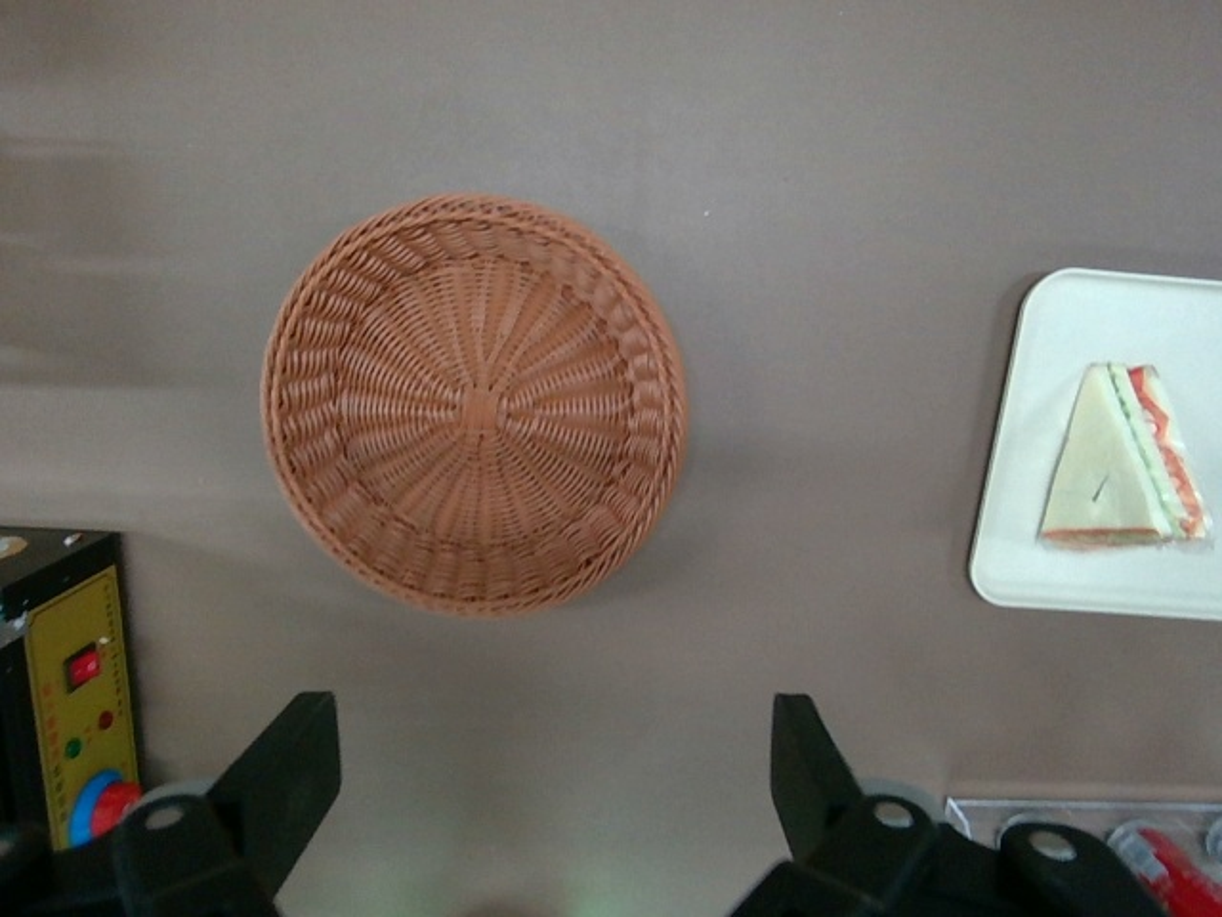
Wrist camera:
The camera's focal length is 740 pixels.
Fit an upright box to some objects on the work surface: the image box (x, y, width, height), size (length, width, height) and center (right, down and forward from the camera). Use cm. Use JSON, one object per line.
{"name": "round wicker basket", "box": [263, 195, 424, 422], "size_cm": [28.2, 28.0, 5.8], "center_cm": [-9.3, -3.4, 53.6]}

